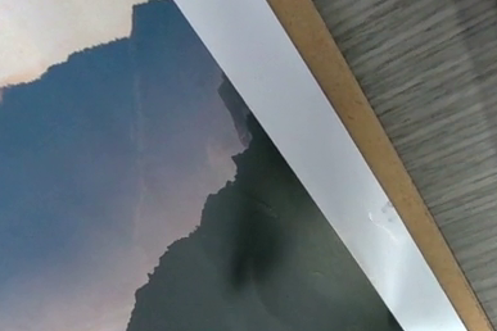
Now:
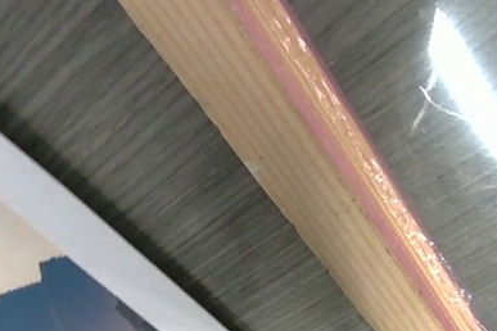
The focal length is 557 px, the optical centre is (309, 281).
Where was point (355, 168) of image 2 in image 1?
out of view
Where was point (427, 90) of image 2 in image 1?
out of view
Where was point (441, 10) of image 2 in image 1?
out of view
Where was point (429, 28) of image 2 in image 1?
out of view
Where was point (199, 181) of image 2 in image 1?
out of view
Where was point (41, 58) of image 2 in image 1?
out of view
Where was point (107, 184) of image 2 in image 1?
out of view
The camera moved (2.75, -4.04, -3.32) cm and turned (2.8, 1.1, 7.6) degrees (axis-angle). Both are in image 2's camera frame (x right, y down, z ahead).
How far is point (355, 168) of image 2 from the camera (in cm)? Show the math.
In image 1: out of view, so can't triangulate
Estimated depth ≈ 12.3 cm
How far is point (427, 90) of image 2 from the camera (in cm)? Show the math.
In image 1: out of view, so can't triangulate
Estimated depth ≈ 11.7 cm
